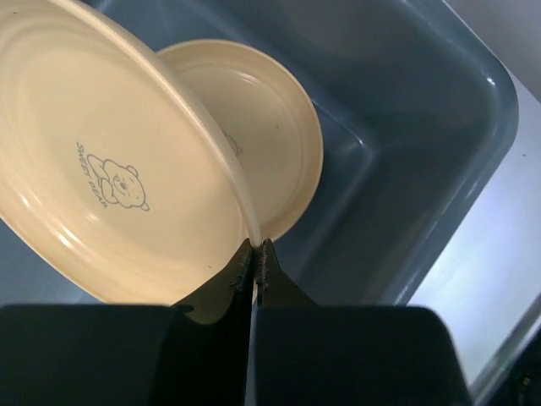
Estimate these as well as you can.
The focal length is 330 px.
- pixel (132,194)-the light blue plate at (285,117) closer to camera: not found
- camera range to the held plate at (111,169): 7 inches
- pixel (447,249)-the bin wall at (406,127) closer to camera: the bin wall at (406,127)
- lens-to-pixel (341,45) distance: 10 inches
